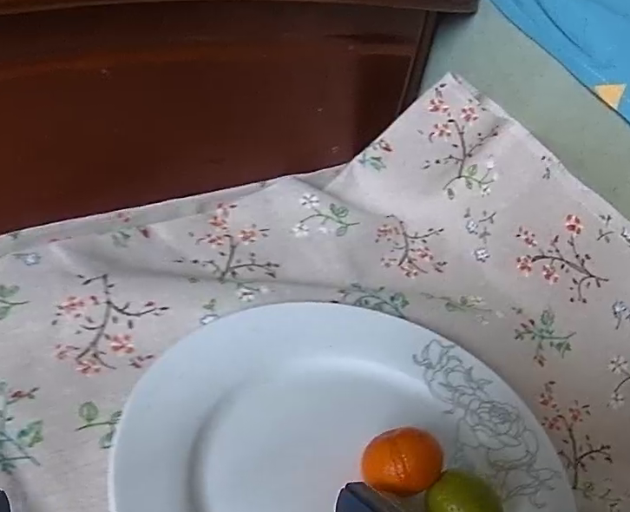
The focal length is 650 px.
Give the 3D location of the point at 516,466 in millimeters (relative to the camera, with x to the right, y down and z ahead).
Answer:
(98, 94, 283)

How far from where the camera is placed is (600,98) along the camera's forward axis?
0.340m

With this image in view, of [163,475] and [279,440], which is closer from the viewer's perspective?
[163,475]

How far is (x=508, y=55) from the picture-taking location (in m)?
0.390

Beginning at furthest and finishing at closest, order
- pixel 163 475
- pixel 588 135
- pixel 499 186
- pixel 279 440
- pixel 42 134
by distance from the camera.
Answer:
pixel 499 186
pixel 588 135
pixel 42 134
pixel 279 440
pixel 163 475

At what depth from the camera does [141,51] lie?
0.958 feet

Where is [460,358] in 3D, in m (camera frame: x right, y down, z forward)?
(0.075, 0.050, 0.323)

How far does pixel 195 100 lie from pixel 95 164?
2.46 inches

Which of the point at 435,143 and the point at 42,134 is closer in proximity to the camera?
the point at 42,134

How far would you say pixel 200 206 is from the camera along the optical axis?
37.5 centimetres

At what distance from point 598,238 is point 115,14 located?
27.6 cm

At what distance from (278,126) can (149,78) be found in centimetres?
9.6

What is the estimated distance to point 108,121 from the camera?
1.007 feet

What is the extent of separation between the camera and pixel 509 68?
15.38 inches

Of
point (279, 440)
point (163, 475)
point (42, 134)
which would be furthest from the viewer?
point (42, 134)

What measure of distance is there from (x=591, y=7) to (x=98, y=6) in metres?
0.266

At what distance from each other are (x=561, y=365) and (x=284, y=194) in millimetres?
196

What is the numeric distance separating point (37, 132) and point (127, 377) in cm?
12.5

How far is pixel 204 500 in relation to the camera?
232 millimetres

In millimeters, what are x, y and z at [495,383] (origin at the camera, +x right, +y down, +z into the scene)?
(93, 61, 316)

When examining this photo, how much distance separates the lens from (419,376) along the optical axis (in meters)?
0.313

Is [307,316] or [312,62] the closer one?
[307,316]

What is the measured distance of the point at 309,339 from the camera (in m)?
0.309
